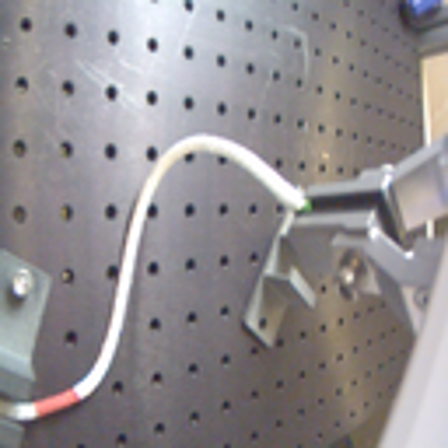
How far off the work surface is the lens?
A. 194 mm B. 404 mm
A
